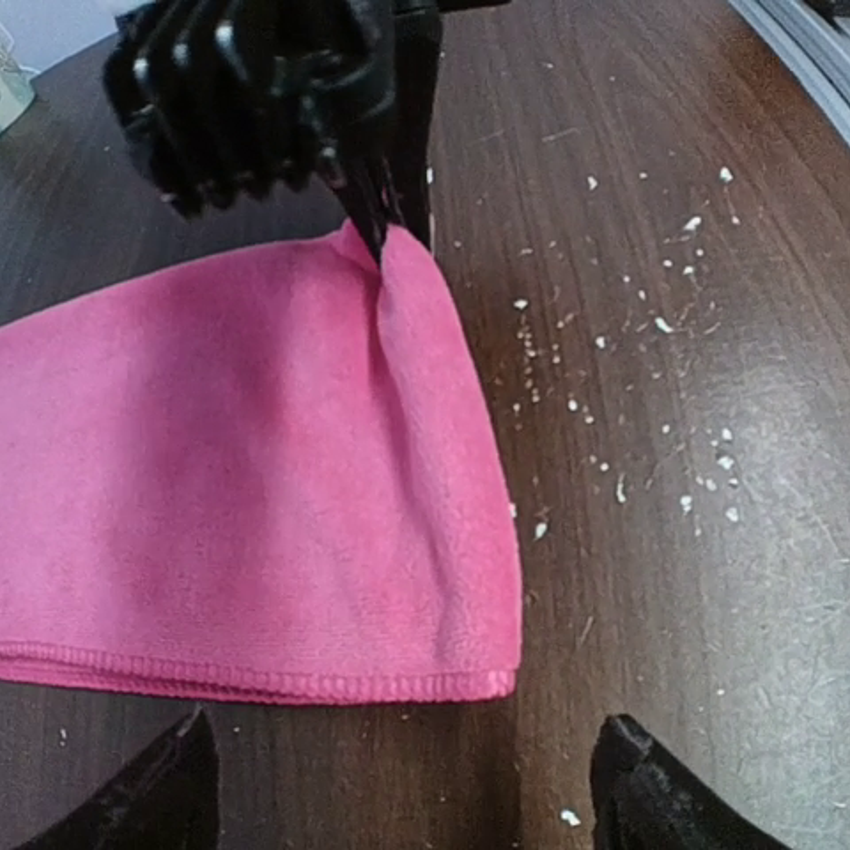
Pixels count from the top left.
Prompt: Looking at the gripper, is the pink towel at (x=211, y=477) off to its left or its right?
Response: Left.

Prompt: remaining end effector advance to the pink towel? In meters, please.
Response: 0.094 metres.

